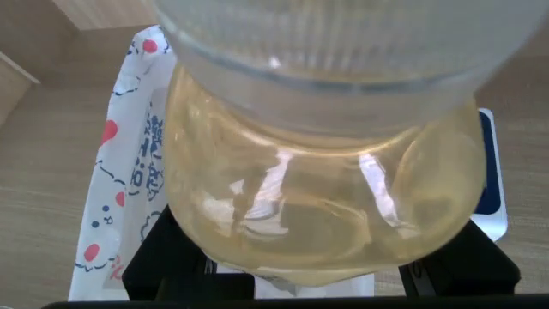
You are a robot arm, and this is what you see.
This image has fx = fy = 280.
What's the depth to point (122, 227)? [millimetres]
218 millimetres.
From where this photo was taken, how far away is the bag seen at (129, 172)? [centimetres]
24.1 centimetres.
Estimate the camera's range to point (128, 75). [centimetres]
26.3 centimetres.
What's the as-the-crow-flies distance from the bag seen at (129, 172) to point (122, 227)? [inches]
1.9 inches.
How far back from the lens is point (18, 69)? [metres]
0.481 metres.
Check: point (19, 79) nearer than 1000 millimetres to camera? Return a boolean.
True
